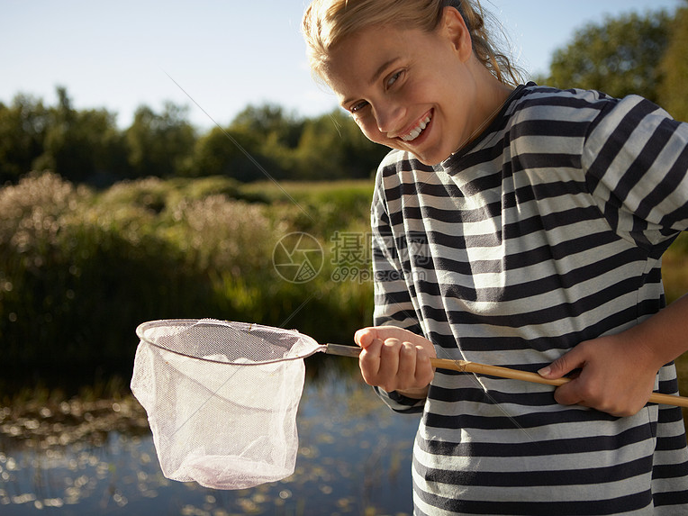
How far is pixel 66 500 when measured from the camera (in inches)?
104

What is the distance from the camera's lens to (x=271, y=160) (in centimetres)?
1088

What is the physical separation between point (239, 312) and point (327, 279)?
2.50 ft

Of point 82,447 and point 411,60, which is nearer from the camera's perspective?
point 411,60

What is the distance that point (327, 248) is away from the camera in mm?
5318

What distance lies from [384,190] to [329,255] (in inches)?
154

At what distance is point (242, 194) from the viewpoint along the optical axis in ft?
26.9

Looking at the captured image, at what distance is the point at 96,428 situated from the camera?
3224 millimetres

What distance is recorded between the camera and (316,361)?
426cm

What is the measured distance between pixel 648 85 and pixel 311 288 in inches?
468

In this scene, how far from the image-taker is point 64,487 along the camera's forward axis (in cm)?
273

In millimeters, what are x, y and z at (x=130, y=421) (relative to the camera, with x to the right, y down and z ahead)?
(-1119, 858, 3306)

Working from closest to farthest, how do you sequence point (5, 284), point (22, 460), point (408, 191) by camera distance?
point (408, 191) < point (22, 460) < point (5, 284)

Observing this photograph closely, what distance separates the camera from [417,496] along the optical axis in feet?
3.24

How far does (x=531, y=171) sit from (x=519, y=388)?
0.30 m

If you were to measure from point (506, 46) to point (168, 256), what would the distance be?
3.71 m

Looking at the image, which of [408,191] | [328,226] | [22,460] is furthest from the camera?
[328,226]

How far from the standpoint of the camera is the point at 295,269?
4695mm

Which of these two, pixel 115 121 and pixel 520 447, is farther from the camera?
pixel 115 121

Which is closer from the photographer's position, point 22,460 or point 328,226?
point 22,460

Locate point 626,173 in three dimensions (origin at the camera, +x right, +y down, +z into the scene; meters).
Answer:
(0.33, -0.10, 0.73)

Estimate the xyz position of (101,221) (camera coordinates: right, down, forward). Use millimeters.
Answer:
(-1695, -258, 4416)

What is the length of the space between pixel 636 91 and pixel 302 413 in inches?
405
